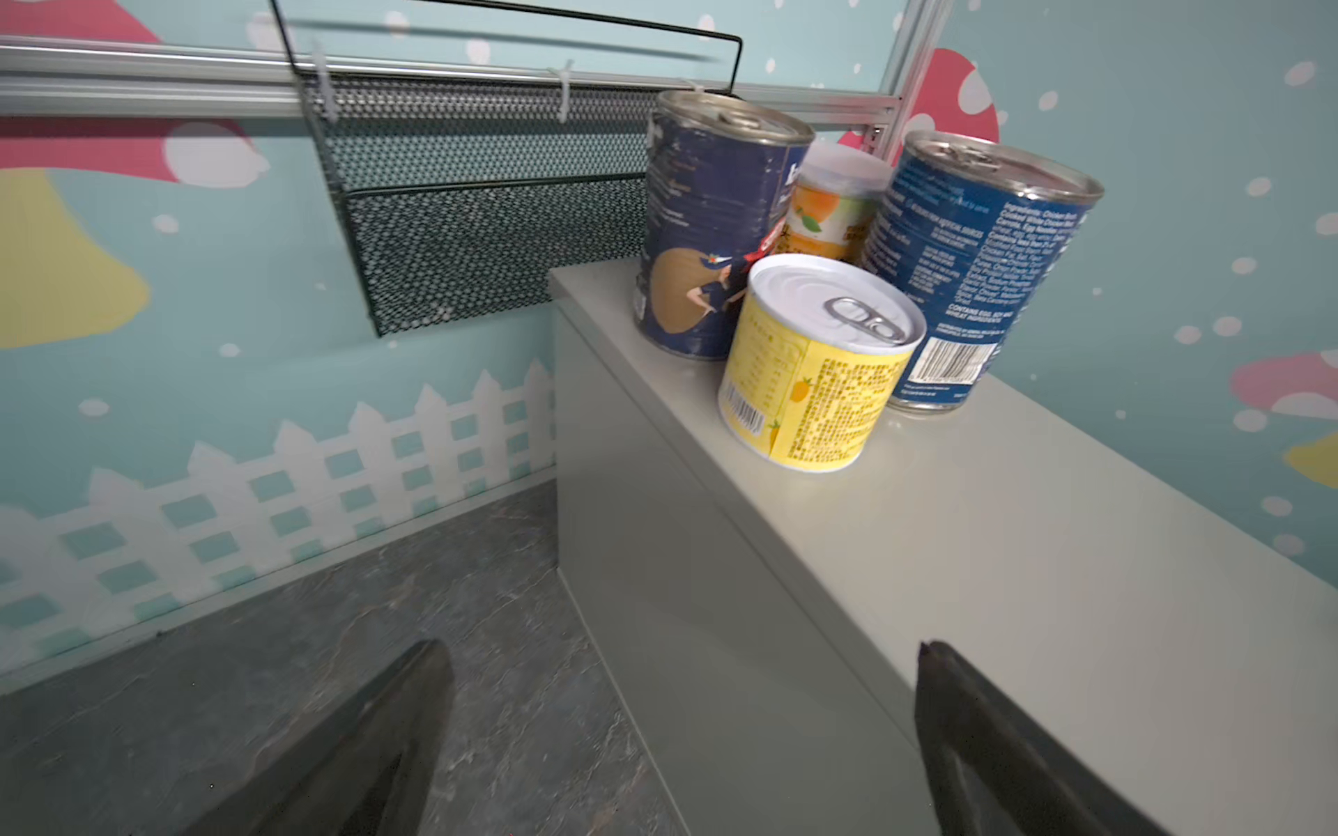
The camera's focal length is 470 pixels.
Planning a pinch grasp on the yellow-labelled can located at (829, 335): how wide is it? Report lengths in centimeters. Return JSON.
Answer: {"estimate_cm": 6.7}
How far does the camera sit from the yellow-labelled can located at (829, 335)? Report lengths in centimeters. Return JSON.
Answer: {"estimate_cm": 17.5}
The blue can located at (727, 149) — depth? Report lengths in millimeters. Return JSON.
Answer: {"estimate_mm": 196}
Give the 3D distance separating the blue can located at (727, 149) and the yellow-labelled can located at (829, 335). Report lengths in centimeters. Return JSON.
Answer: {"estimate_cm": 8.7}
